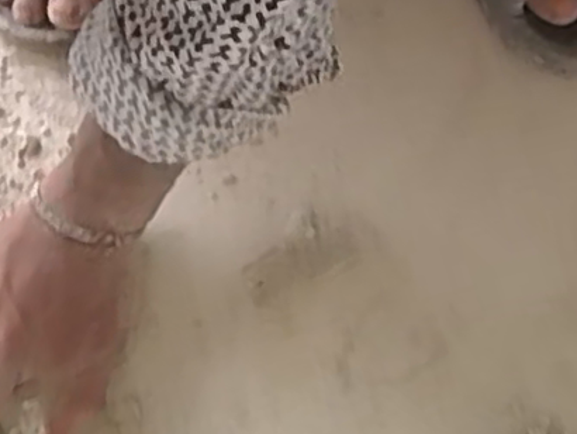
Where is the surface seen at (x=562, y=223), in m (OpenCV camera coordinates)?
(0.166, 0.005, 0.498)

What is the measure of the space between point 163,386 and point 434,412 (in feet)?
0.513

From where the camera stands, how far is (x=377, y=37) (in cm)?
51.8

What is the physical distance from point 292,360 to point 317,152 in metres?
0.123

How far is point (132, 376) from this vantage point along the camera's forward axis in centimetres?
51.9

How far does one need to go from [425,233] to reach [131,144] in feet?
0.675

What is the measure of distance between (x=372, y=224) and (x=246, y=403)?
124 millimetres

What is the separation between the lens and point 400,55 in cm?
51.6

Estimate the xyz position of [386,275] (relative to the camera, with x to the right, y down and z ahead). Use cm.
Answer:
(5.9, 3.5, 50.7)

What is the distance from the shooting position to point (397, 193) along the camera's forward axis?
0.512 metres

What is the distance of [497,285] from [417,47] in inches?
6.06

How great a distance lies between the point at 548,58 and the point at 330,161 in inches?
5.74

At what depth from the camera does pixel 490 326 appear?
0.493 metres

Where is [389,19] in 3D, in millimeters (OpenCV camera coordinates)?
(63, -124, 517)

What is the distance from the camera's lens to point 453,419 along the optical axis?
48.6 cm

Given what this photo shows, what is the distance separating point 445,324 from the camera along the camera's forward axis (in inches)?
19.60

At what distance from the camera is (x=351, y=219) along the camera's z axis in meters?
0.514

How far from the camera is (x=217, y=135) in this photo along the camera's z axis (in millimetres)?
371
